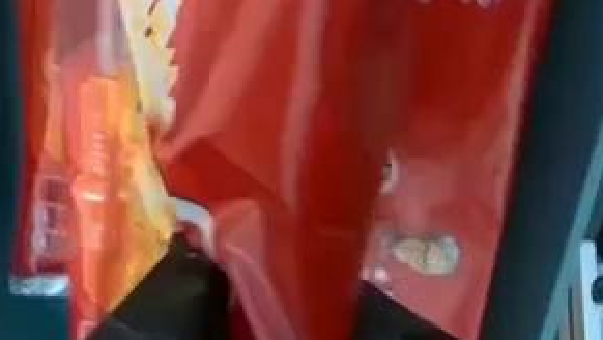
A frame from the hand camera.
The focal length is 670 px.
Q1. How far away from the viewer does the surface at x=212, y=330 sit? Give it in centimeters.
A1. About 8.1 cm.

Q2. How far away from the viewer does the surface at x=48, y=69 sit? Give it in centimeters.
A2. About 21.7 cm.

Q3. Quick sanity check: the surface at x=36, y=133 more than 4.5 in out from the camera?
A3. Yes.

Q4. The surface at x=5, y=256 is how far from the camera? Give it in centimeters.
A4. About 24.4 cm.

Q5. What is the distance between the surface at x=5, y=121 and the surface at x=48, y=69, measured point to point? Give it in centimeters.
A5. About 3.8 cm.

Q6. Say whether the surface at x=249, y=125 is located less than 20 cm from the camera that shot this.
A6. Yes.

